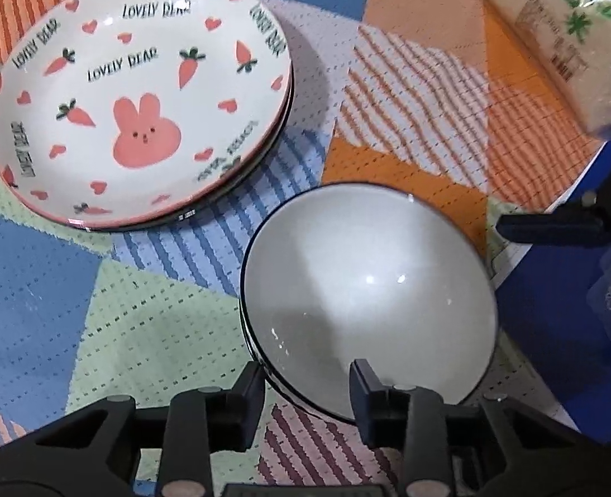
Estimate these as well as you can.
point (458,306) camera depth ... 18 cm
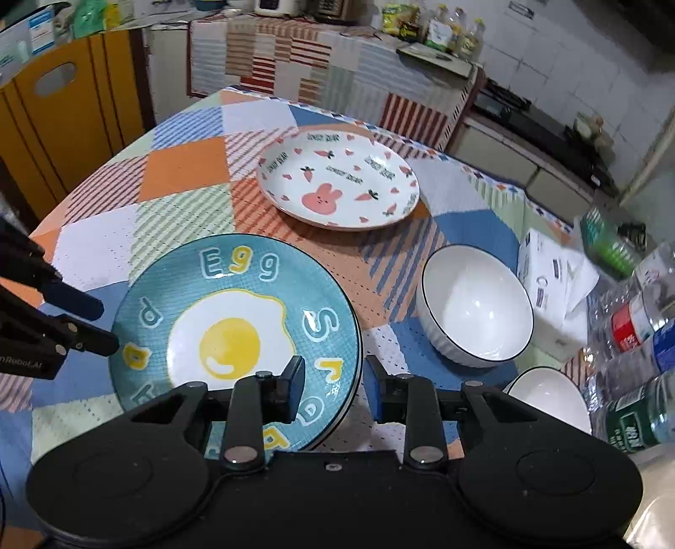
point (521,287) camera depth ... 27 cm
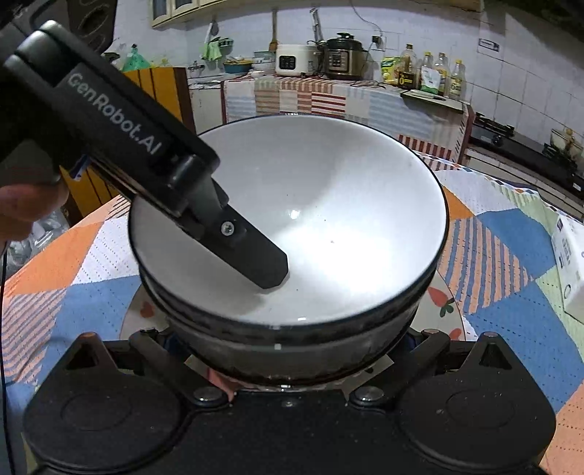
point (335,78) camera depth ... 125 cm
